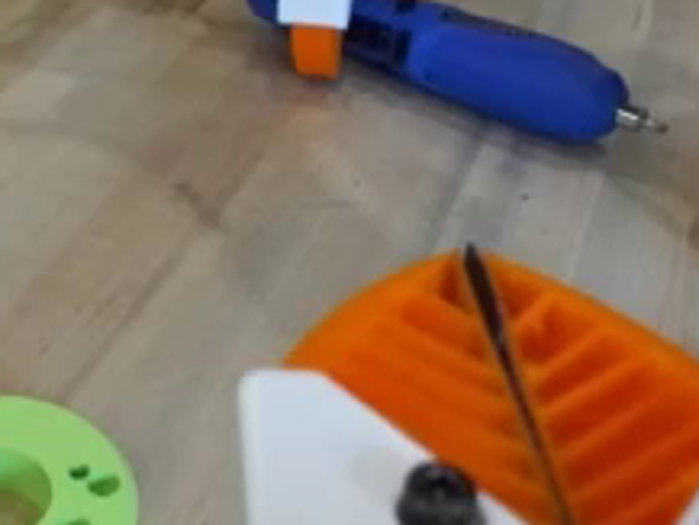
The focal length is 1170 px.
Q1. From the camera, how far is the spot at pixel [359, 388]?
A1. That's 11.5 centimeters.

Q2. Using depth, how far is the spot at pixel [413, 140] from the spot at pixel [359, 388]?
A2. Around 43.9 centimeters.

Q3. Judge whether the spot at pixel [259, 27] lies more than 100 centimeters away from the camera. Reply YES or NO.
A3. NO

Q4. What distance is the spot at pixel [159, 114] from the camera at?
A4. Close to 54.1 centimeters.

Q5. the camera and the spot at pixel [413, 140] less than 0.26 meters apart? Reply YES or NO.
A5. NO

